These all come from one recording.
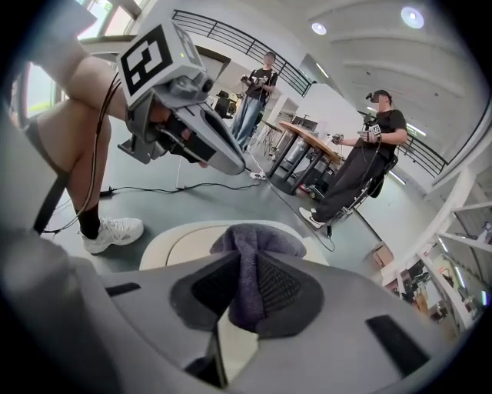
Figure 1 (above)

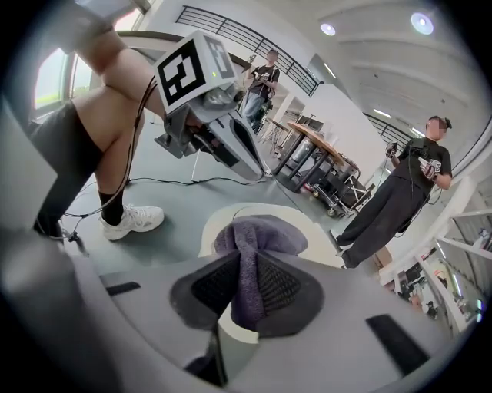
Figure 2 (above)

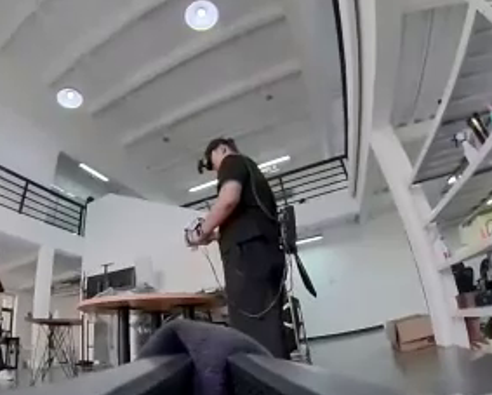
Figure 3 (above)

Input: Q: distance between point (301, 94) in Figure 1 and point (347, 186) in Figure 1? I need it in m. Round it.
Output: roughly 5.5 m
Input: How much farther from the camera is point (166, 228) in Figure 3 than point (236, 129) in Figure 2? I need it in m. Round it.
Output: 4.2 m
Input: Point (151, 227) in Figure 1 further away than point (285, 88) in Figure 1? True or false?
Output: false
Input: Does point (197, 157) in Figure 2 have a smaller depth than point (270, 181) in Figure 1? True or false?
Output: true
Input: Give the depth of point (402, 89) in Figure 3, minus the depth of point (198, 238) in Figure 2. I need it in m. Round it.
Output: 2.2 m
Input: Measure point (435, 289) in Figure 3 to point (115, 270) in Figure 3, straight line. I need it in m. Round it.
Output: roughly 4.7 m
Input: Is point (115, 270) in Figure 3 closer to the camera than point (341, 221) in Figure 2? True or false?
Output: false
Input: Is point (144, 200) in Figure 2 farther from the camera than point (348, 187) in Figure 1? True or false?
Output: false
